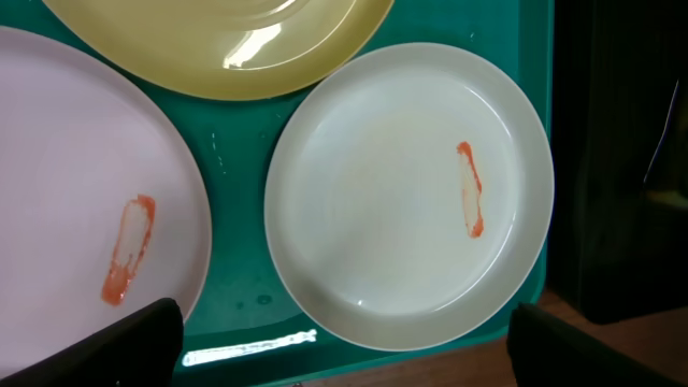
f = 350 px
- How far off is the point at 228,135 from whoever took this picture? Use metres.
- About 0.198 m
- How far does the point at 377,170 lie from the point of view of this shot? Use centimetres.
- About 21.8 cm
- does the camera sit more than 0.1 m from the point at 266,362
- Yes
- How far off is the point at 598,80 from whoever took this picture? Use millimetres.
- About 249 mm
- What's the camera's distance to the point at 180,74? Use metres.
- About 0.177 m
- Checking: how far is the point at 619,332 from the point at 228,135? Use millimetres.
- About 355 mm
